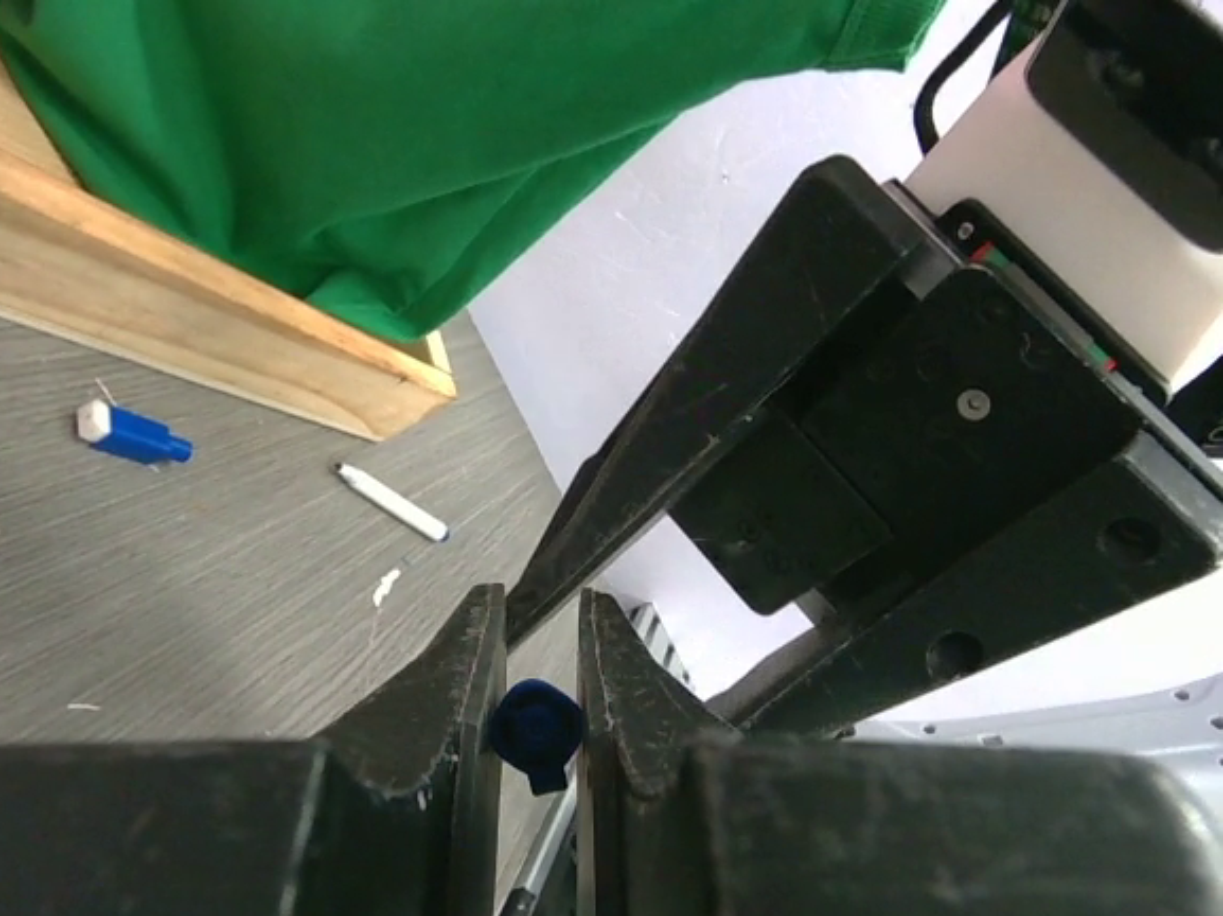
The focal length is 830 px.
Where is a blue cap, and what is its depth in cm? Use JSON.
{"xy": [537, 719], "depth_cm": 11.7}
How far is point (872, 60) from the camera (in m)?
0.258
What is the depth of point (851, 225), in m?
0.134
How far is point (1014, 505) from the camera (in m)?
0.148
